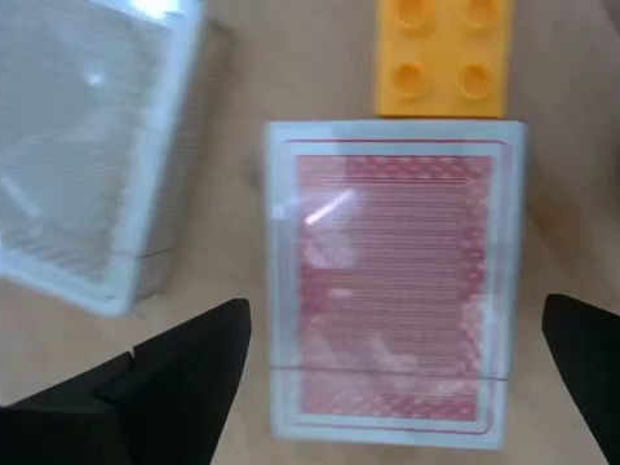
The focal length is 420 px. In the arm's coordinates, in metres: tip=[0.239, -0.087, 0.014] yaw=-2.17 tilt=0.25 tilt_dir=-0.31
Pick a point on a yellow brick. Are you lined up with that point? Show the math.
Yellow brick: at (441, 58)
Where the gripper would land: (394, 304)
Offset right in the image ~ 0.010 m
Offset up in the image ~ 0.063 m
Image right, in the arm's axes = (cos(yaw), sin(yaw)) = (cos(-2.17), sin(-2.17)) = (-0.564, -0.826)
Image up, in the arm's axes = (-sin(yaw), cos(yaw)) = (0.826, -0.564)
Move = offset right * image right + offset up * image up = 0.010 * (-0.564, -0.826) + 0.063 * (0.826, -0.564) = (0.046, -0.044) m
Goal = tip + move = (0.239, -0.087) + (0.046, -0.044) = (0.285, -0.131) m
Length of the move = sqrt(0.046**2 + (-0.044)**2) = 0.064 m
Lined up (within 0.02 m)? 0.064 >= 0.02, so no
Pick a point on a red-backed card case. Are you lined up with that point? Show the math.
Red-backed card case: at (389, 279)
Where the gripper would land: (394, 304)
Offset right in the image ~ -0.002 m
Offset up in the image ~ 0.007 m
Image right, in the arm's axes = (cos(yaw), sin(yaw)) = (cos(-2.17), sin(-2.17)) = (-0.564, -0.826)
Image up, in the arm's axes = (-sin(yaw), cos(yaw)) = (0.826, -0.564)
Move = offset right * image right + offset up * image up = -0.002 * (-0.564, -0.826) + 0.007 * (0.826, -0.564) = (0.007, -0.002) m
Goal = tip + move = (0.239, -0.087) + (0.007, -0.002) = (0.246, -0.089) m
Length of the move = sqrt(0.007**2 + (-0.002)**2) = 0.007 m
Lined up (within 0.02 m)? 0.007 < 0.02, so yes
